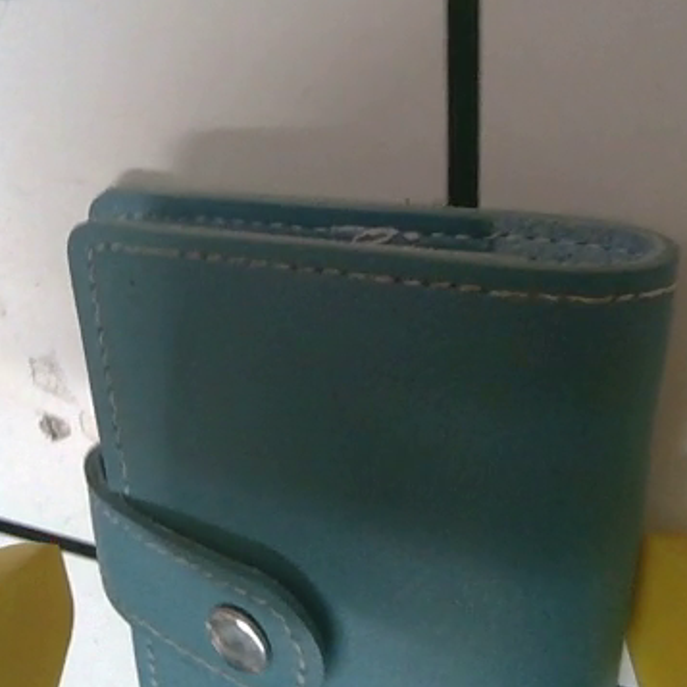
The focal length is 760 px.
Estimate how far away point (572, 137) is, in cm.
8.4
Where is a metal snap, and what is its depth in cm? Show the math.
Position in the image: (228, 637)
Opposite edges: (211, 612), (265, 666)
Span in the image = √((265 - 211)² + (666 - 612)²) = 76 px
Actual span ≈ 1.0 cm
Distance from the camera = focal length × actual span / span in the image = 760 × 1.0 / 76 = 10.0 cm
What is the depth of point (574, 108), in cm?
8.3
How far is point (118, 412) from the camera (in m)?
0.101
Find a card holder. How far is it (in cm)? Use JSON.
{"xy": [376, 485], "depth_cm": 8.6}
